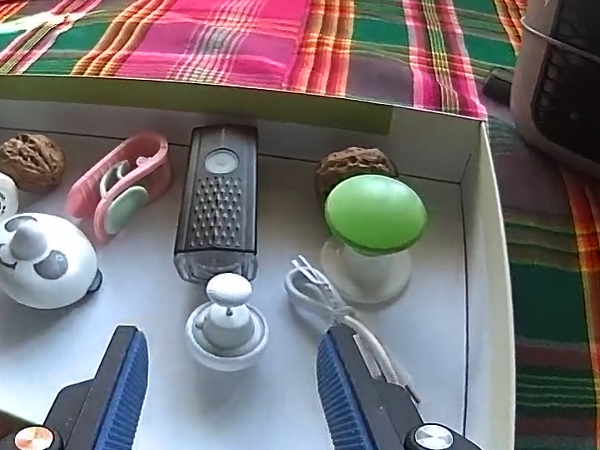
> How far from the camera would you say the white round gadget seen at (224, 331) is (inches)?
5.9
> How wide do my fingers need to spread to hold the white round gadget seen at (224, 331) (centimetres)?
2.4
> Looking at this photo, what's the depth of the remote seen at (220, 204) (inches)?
6.9
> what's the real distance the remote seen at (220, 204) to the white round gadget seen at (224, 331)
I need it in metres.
0.045
